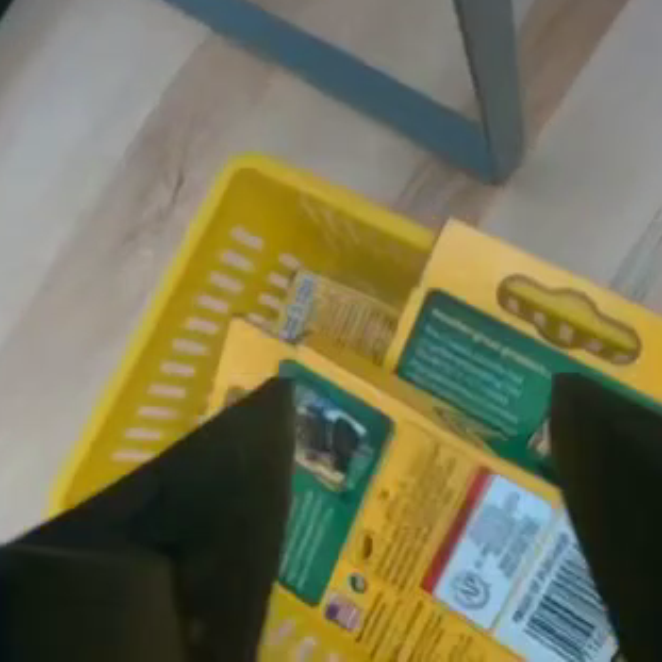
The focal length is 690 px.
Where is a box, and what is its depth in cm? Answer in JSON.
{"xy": [507, 322], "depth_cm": 15.7}
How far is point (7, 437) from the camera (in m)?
0.255
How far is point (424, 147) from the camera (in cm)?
23.0
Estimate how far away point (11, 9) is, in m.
0.294
